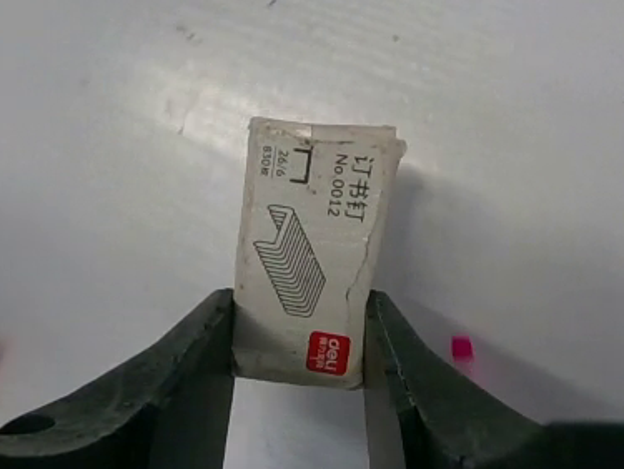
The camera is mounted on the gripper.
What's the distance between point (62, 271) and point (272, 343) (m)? Looks like 0.092 meters.
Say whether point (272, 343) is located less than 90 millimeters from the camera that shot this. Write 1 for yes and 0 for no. 0
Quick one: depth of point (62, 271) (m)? 0.202 meters, roughly.
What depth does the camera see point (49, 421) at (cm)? The camera is 7.7 centimeters from point (49, 421).
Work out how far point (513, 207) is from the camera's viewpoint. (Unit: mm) It's about 177 millimeters away.
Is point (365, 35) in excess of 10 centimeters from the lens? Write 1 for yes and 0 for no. 1
